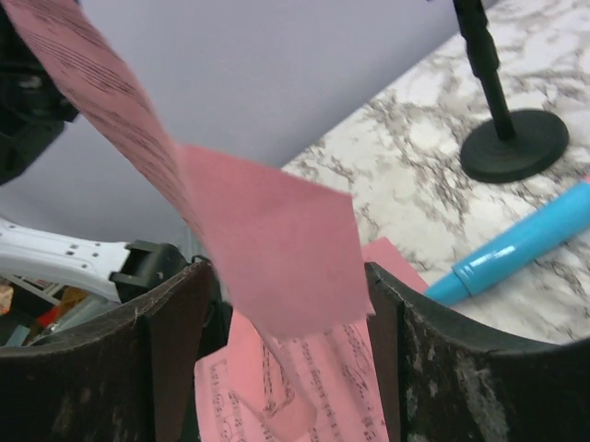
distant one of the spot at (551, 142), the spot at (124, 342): the spot at (551, 142)
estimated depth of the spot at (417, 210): 0.441 metres
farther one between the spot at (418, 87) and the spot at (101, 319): the spot at (418, 87)
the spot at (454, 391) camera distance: 0.061 metres
